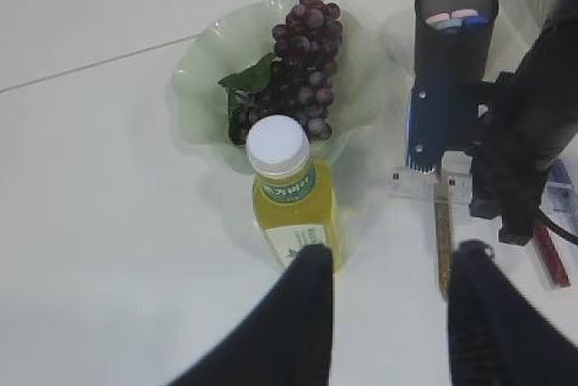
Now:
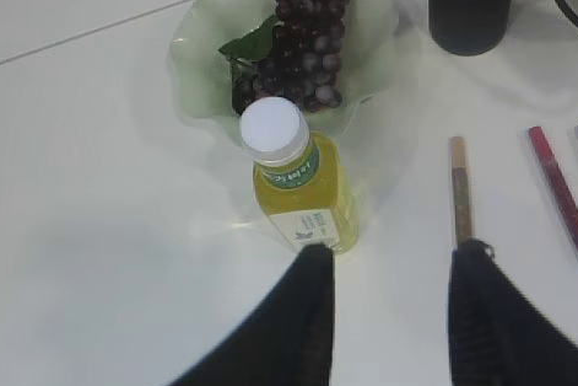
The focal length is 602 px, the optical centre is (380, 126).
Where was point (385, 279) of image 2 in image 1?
[370, 300]
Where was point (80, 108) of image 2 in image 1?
[80, 135]
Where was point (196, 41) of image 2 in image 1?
[197, 74]
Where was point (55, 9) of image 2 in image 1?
[60, 42]
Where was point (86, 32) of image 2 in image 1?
[89, 64]
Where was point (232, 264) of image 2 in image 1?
[223, 285]
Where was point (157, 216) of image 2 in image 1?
[151, 238]
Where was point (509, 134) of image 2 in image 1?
hidden
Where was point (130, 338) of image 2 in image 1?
[120, 355]
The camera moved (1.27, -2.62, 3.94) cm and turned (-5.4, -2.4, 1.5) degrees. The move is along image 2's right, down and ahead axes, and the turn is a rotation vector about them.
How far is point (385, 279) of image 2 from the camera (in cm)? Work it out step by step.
Match in image 1: (370, 300)
Lens distortion: small
Without the rotation = (370, 300) rotated by (5.4, 2.4, -1.5) degrees = (399, 240)
Disparity in y = 240 − 279 = -39 px
Pixels from centre = 240 − 126 = 114 px
Depth = (focal length × move down − pixels from centre × move ahead) / disparity = (602 × (-2.62) − 114 × 3.94) / (-39) = (-1577.24 − 449.16) / (-39) = -2026.4 / (-39) = 52.0 cm
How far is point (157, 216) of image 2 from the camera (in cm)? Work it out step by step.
Match in image 1: (151, 238)
Lens distortion: small
Without the rotation = (151, 238) rotated by (5.4, 2.4, -1.5) degrees = (184, 184)
Disparity in y = 184 − 216 = -32 px
Pixels from centre = 184 − 126 = 58 px
Depth = (focal length × move down − pixels from centre × move ahead) / disparity = (602 × (-2.62) − 58 × 3.94) / (-32) = (-1577.24 − 228.52) / (-32) = -1805.76 / (-32) = 56.4 cm
